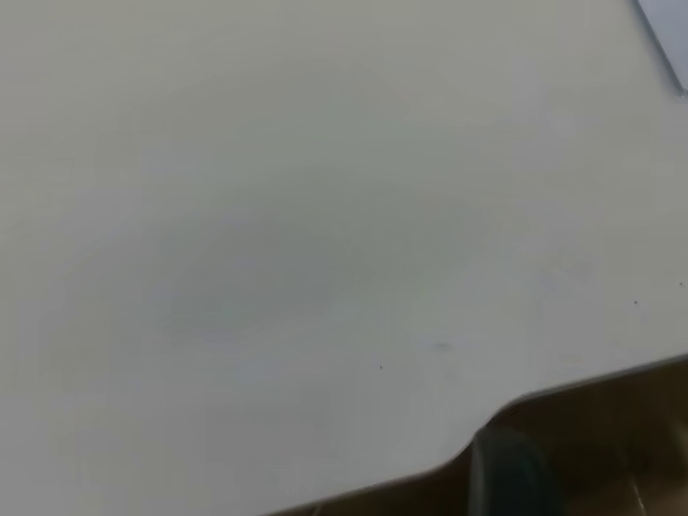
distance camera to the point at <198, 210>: 49.9 centimetres
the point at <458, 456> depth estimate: 45.3 centimetres
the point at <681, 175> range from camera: 50.0 centimetres
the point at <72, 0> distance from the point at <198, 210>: 16.2 centimetres
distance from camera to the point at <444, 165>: 50.5 centimetres
